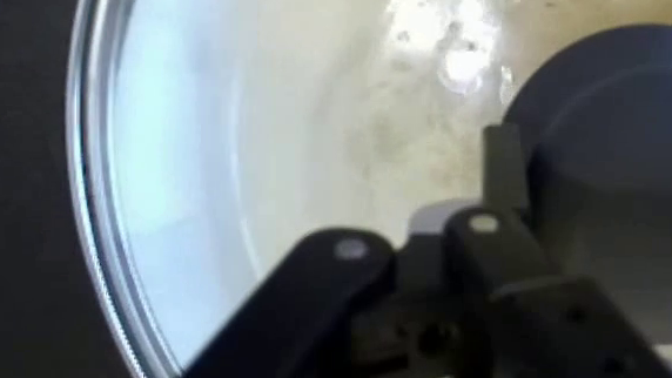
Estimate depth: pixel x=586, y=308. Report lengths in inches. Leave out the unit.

3.8

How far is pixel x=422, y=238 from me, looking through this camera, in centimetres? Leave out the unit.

13.3

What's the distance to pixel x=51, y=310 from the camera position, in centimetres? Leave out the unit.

32.7

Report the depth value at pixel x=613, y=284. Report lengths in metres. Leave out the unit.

0.153

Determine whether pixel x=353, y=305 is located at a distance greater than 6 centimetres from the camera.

Yep.

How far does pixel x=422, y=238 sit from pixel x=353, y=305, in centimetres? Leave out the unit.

2.6

